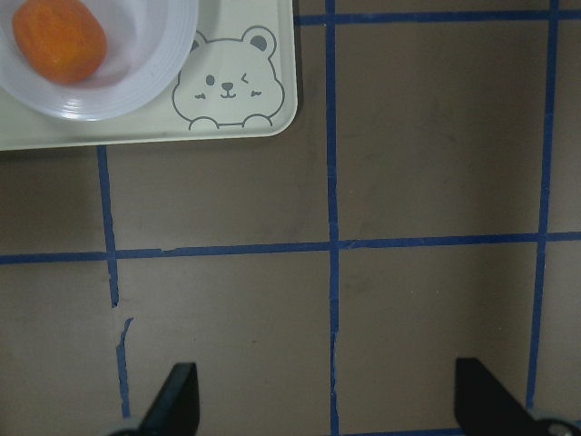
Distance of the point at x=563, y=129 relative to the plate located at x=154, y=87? ~17.1 inches.
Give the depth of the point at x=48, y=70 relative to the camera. ~15.5 inches.
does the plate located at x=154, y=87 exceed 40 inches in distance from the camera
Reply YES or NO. NO.
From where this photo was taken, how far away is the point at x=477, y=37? ~17.2 inches.
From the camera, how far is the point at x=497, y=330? ~19.4 inches.
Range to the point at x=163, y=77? ~16.9 inches.
